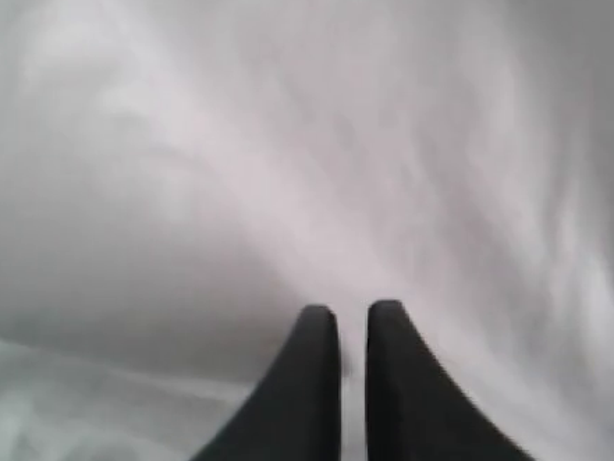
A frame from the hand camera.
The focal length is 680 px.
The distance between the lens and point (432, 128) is 15.5 centimeters.
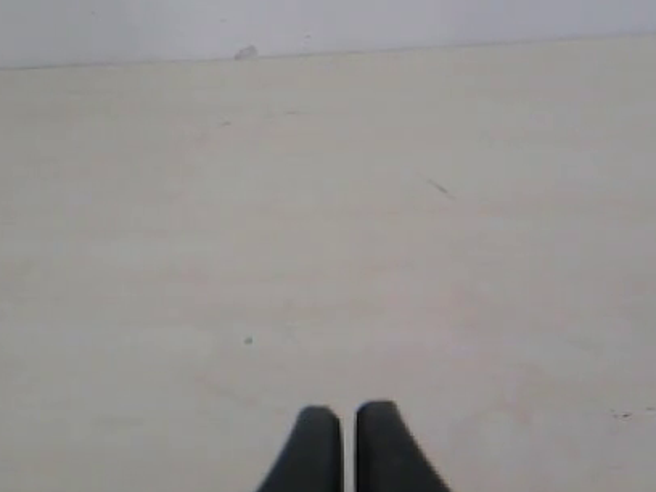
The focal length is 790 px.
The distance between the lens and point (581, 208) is 45.6 centimeters.
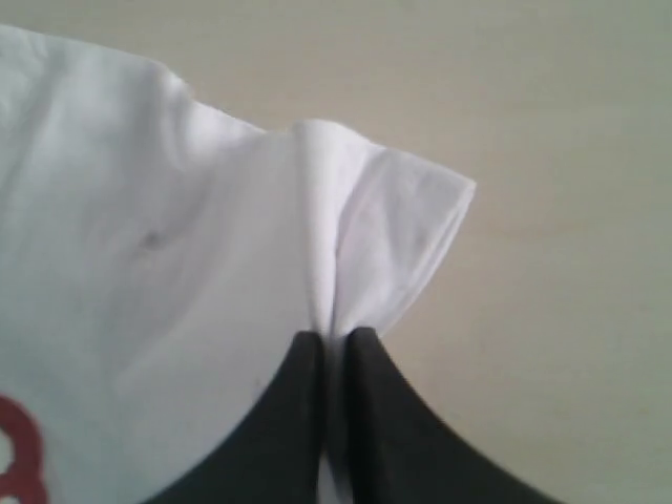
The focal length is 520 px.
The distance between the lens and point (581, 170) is 17.2 centimeters.
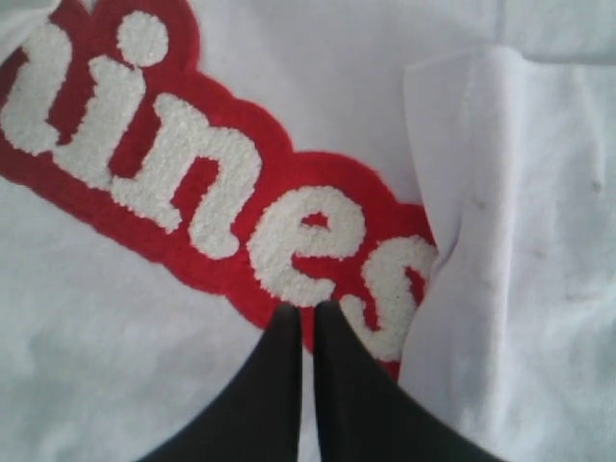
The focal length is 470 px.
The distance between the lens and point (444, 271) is 15.0 centimeters.
